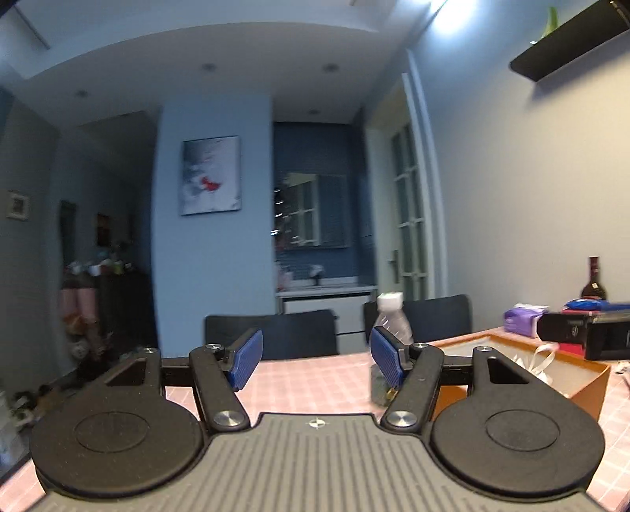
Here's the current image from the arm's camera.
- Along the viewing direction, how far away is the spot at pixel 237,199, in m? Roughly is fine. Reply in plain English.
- The depth is 2.1 m.
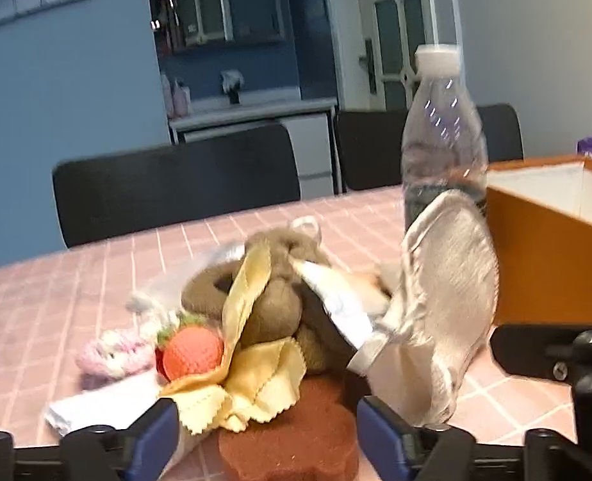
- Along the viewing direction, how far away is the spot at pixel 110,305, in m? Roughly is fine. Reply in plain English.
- The depth is 0.5 m.
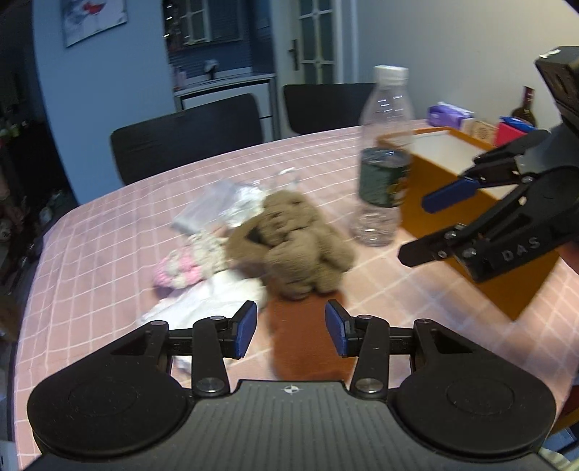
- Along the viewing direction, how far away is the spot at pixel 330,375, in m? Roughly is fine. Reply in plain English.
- The depth is 0.2 m.
